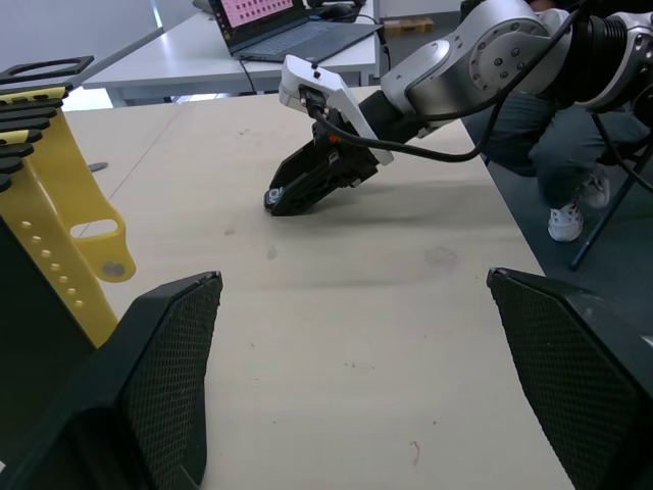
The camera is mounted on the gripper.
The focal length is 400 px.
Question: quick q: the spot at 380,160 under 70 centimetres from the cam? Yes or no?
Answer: yes

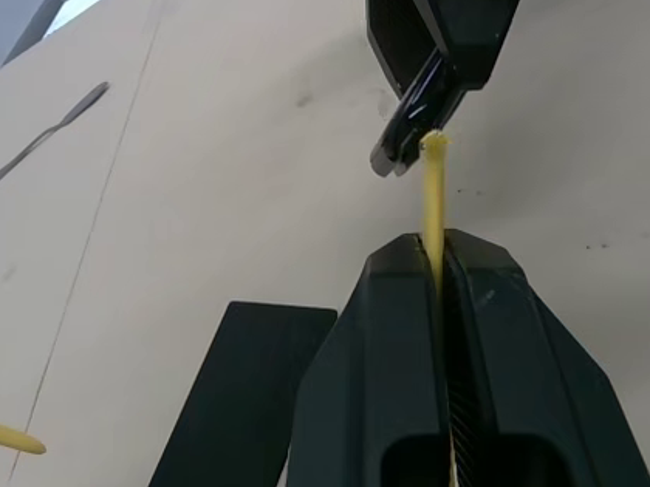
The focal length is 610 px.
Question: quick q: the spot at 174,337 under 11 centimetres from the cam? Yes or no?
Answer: no

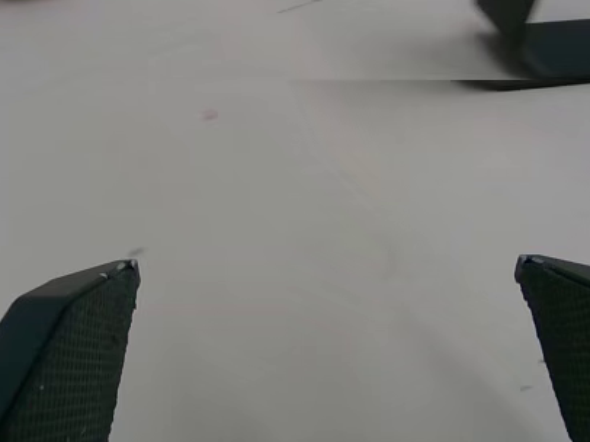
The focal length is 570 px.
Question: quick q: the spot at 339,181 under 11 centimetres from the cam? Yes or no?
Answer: no

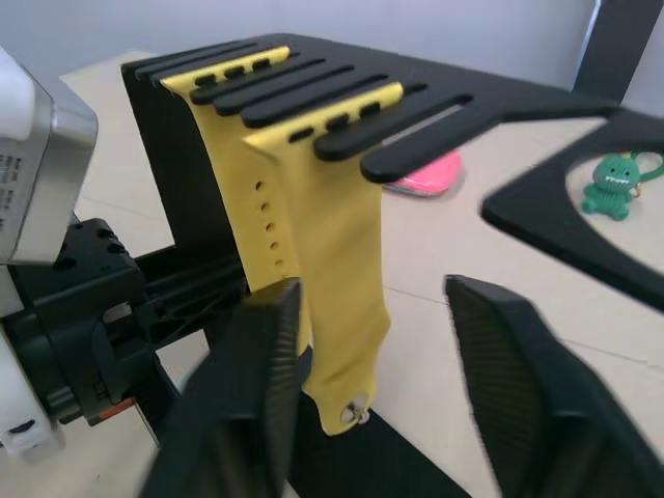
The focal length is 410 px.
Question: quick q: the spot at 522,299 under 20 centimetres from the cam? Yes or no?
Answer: yes

